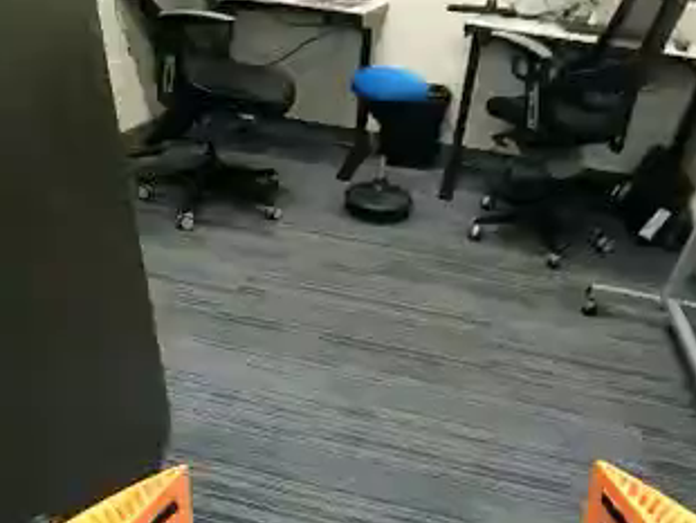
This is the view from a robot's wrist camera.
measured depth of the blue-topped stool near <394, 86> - 227 cm.
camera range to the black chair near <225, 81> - 223 cm.
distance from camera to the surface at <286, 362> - 161 cm.
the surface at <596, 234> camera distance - 256 cm.
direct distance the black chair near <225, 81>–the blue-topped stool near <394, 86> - 65 cm.
